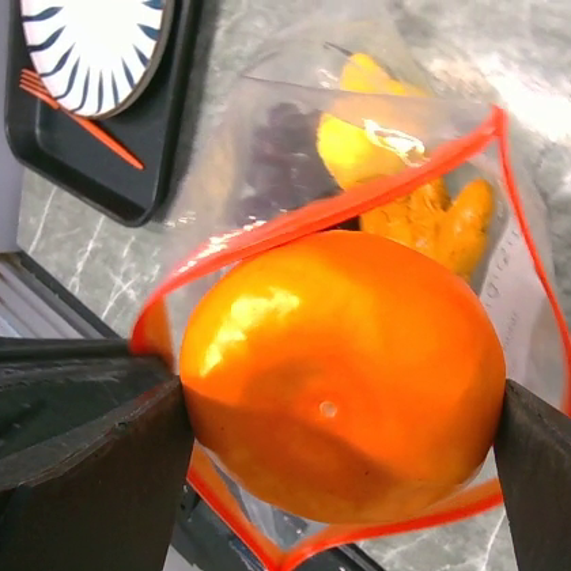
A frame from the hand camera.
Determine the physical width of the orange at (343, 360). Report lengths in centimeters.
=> 7.9
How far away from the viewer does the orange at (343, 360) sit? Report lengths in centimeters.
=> 12.0
